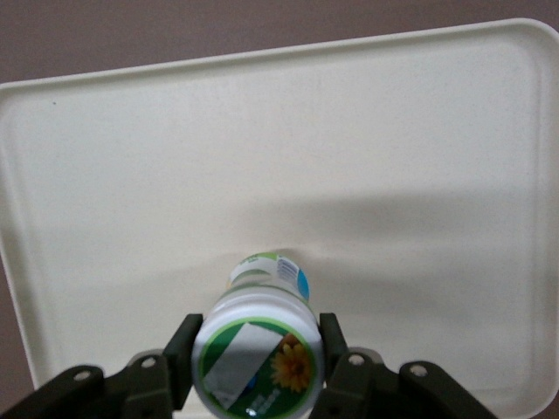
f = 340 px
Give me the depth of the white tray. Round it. 23 cm.
